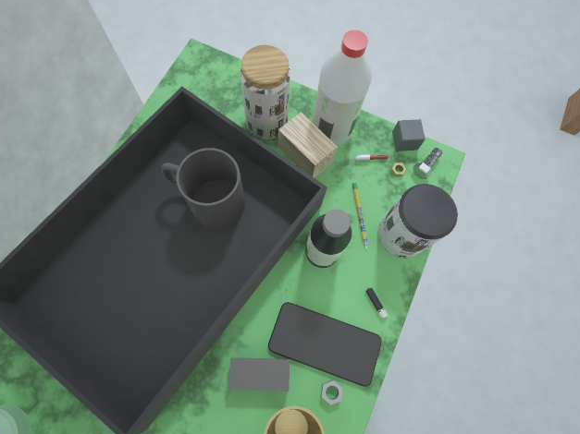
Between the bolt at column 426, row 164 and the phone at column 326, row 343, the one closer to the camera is the phone.
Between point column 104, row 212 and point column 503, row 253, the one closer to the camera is point column 104, row 212.
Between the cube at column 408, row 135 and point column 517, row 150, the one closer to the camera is the cube at column 408, row 135.
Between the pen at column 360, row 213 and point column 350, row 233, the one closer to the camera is point column 350, row 233.
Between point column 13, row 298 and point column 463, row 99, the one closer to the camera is point column 13, row 298.
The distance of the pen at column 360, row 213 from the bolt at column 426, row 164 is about 5 inches.
